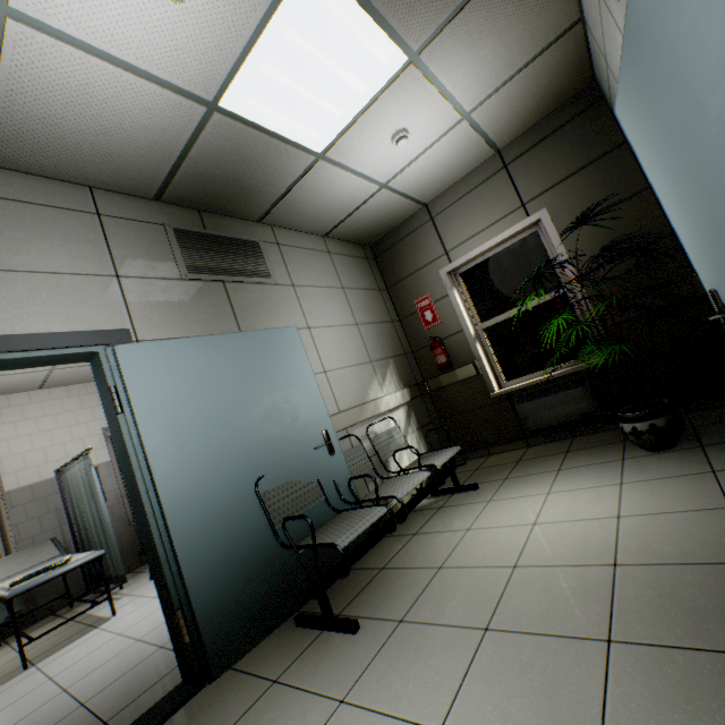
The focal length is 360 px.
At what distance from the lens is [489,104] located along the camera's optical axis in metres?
3.30

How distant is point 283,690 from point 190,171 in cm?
336

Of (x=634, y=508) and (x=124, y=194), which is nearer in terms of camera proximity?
(x=634, y=508)

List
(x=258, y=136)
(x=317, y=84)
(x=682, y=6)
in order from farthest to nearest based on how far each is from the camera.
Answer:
1. (x=258, y=136)
2. (x=317, y=84)
3. (x=682, y=6)

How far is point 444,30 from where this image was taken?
2.42 metres

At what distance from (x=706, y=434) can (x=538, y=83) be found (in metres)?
3.29

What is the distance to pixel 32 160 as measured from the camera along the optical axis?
2.24m

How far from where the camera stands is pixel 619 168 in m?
3.51

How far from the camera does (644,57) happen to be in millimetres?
1217

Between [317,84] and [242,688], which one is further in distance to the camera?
[317,84]

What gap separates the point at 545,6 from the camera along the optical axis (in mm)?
2531

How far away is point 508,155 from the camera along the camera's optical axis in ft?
13.4

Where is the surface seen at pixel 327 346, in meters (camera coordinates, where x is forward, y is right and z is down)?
(3.87, -0.37, -0.18)

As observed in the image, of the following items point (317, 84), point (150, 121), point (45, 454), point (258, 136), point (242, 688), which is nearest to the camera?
point (242, 688)

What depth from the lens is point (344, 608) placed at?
230cm

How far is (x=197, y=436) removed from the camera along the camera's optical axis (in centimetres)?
240

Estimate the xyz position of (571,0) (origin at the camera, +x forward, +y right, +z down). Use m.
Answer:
(2.56, 1.48, -2.56)

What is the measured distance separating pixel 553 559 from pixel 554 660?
0.71 meters

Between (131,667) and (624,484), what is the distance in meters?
3.74

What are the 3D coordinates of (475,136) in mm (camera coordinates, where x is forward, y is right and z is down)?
(3682, 1145, -2295)

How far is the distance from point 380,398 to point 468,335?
4.71ft

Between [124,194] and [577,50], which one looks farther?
[577,50]

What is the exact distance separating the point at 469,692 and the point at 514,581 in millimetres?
691
